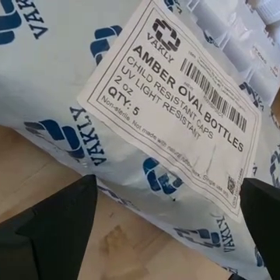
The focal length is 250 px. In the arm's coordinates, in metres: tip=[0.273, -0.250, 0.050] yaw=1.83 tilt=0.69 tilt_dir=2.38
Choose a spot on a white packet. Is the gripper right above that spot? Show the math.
White packet: pixel (129, 117)
Going straight down, the gripper lands at: (169, 187)
Error right in the image ≈ -0.019 m
Error up in the image ≈ 0.030 m
Image right, in the arm's axes = (cos(yaw), sin(yaw)) = (cos(1.83), sin(1.83)) = (-0.256, 0.967)
Image up, in the arm's axes = (-sin(yaw), cos(yaw)) = (-0.967, -0.256)
Move = error right × image right + error up × image up = -0.019 × (-0.256, 0.967) + 0.030 × (-0.967, -0.256) = (-0.024, -0.026) m
Target = tip + move = (0.273, -0.250) + (-0.024, -0.026) = (0.249, -0.276) m
Distance to move = √((-0.024)² + (-0.026)²) = 0.035 m
Lined up (within 0.02 m)? 0.035 ≥ 0.02, so no
